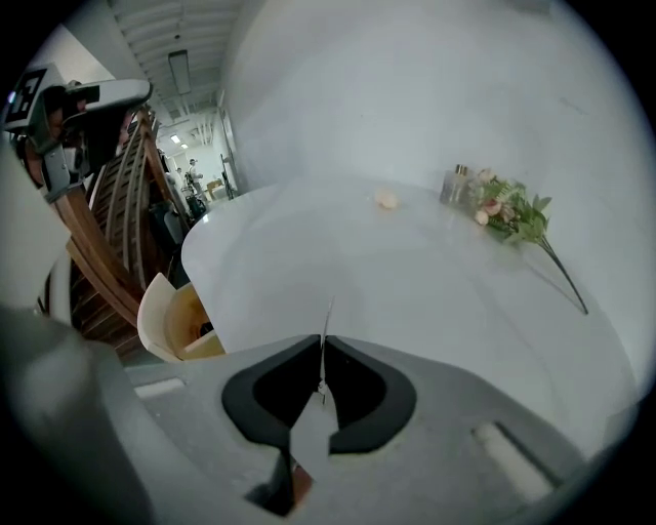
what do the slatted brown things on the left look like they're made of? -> they look like they're made of wood.
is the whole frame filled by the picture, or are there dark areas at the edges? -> the corners are black, like you'd get from a fisheye lens.
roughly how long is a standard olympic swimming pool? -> 50 metres
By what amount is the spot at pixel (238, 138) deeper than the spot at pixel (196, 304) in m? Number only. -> 1.315
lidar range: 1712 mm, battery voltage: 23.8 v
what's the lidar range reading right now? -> 1712 mm
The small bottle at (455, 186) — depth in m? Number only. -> 0.262
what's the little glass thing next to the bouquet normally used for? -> probably holding perfume or another liquid
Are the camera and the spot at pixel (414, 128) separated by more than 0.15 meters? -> Yep
